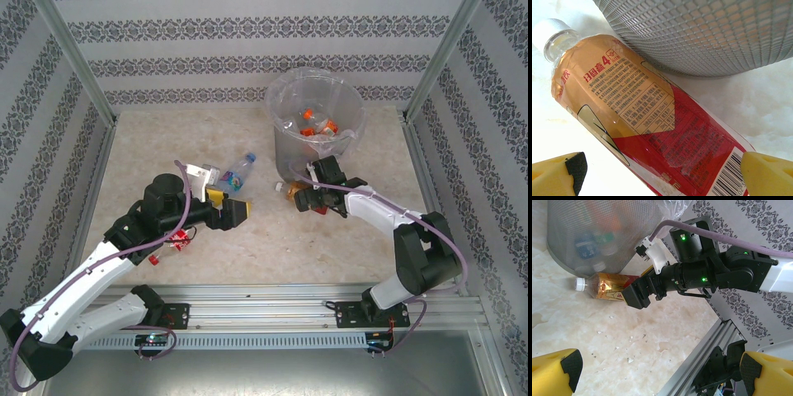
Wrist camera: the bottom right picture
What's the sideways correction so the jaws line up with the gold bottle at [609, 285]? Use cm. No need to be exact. Left by 12 centimeters.
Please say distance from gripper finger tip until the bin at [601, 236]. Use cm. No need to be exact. 29 centimeters.
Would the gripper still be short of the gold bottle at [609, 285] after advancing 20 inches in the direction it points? No.
